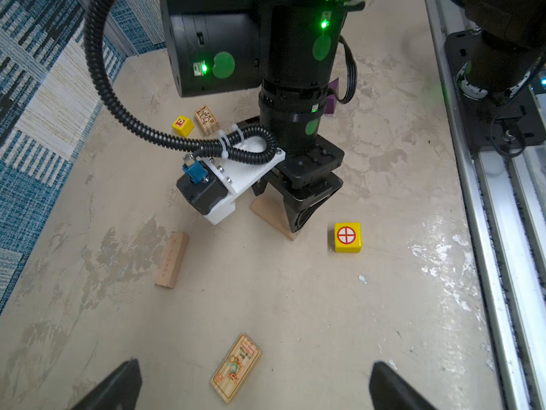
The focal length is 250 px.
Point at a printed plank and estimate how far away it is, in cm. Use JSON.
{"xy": [236, 367], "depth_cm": 27.3}
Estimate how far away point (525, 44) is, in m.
0.244
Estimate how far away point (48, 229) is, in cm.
49.0
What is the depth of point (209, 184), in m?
0.208
